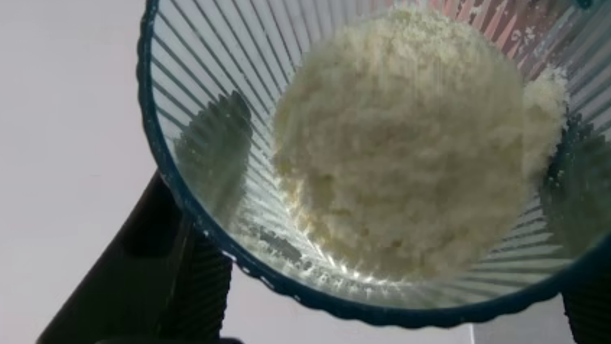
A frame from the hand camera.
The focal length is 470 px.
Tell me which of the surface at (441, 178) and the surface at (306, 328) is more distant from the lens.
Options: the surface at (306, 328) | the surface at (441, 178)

the surface at (306, 328)

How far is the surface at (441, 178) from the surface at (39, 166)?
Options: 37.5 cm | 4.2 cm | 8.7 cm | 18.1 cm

37.5 cm

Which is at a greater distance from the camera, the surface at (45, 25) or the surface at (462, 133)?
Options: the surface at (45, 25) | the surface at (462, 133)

the surface at (45, 25)

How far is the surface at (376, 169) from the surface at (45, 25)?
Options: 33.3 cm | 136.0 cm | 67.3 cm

33.3 cm

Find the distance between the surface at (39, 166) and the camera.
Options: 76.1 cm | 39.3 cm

39.3 cm

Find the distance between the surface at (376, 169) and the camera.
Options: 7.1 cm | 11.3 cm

11.3 cm

